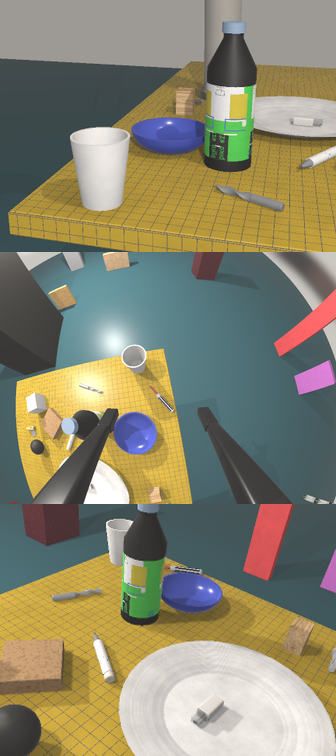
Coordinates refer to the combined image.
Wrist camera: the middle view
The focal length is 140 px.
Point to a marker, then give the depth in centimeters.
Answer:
(70, 442), 32.9 centimeters

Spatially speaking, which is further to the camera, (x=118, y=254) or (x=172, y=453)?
(x=118, y=254)

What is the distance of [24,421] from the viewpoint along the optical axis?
32.7 cm

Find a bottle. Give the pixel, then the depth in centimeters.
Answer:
[81, 423], 21.3 centimeters

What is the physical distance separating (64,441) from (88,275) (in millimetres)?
2339

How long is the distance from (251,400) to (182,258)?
2348 millimetres

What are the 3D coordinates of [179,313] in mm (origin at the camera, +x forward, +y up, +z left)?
(1359, 669, -128)

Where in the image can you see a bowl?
(135, 433)

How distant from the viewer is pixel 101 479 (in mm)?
315

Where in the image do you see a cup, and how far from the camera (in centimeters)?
[134, 358], 41.3 centimeters

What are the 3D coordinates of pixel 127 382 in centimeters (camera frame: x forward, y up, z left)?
(40.8, -1.4, 12.3)

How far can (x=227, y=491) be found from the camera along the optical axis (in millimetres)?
917

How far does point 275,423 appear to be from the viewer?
111.9cm

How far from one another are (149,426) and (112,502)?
297 millimetres

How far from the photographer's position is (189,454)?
100.6 cm

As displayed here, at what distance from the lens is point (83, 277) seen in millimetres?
1506

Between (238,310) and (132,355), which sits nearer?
(132,355)

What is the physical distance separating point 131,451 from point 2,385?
7.690 feet

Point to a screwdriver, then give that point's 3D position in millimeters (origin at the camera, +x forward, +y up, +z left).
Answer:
(163, 400), at (389, -65, 13)

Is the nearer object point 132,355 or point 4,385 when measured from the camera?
point 132,355

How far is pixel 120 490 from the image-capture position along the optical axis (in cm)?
30.4

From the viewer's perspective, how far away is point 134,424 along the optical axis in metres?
0.373

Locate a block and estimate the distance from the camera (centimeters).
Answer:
(155, 495), 28.3 centimeters
